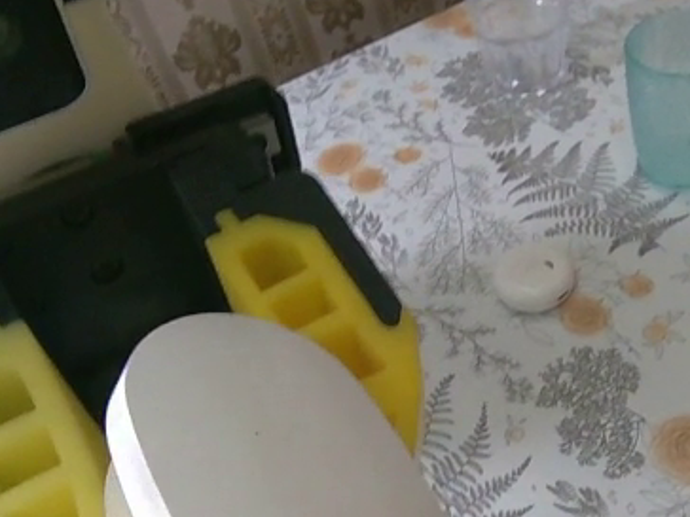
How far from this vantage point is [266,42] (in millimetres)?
780

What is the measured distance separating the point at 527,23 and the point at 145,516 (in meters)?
0.559

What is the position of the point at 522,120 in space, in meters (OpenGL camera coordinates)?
(0.141, 0.109, -0.585)

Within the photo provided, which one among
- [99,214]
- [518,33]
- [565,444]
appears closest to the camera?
[99,214]

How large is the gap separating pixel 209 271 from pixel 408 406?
2.12 inches

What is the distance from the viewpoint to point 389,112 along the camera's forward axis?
0.641 meters

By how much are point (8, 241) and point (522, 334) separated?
0.338 m

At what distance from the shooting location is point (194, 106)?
168 mm

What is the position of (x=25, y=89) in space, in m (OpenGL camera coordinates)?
(-0.048, 0.025, -0.121)

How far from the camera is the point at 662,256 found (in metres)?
0.449

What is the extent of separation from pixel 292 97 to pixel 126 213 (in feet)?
1.833

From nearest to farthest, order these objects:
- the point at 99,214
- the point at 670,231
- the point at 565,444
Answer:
the point at 99,214, the point at 565,444, the point at 670,231

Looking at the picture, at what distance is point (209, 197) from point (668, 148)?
39.1cm

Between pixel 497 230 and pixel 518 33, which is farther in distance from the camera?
pixel 518 33

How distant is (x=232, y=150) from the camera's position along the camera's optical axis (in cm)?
15.5

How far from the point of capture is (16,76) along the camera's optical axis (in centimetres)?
11.9

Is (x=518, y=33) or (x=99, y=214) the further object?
(x=518, y=33)

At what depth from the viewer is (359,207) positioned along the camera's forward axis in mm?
562

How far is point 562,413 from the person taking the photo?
0.390m

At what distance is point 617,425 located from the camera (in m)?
0.375

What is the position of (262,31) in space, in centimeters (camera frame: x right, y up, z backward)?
(-7.9, 22.5, -77.2)

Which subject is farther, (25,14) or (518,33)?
(518,33)

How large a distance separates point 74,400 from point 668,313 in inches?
14.62
